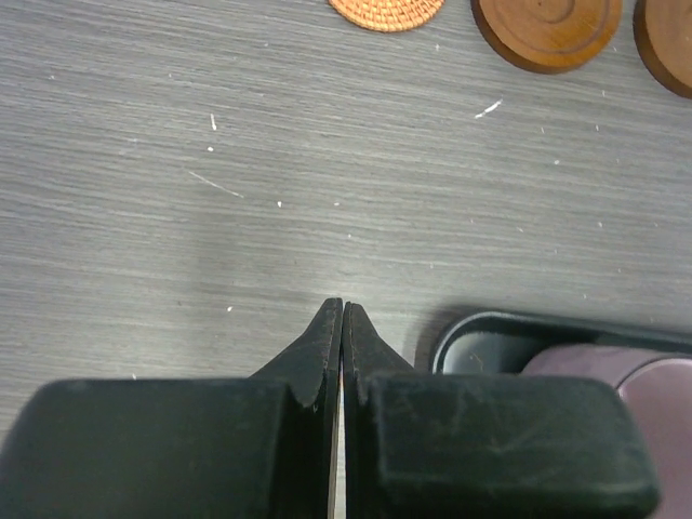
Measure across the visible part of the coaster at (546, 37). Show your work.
Real size ~ 9.2 cm
Edge pixels: (484, 36), (611, 36)
Size in the image = 611 - 484 = 127 px
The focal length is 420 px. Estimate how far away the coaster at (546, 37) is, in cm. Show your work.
Depth = focal length * real size / size in the image = 420 * 9.2 / 127 = 30.4 cm
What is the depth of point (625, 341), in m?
0.282
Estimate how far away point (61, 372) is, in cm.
24.7
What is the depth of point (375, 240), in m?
0.277
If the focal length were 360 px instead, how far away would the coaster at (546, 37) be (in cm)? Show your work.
Depth = focal length * real size / size in the image = 360 * 9.2 / 127 = 26.1 cm
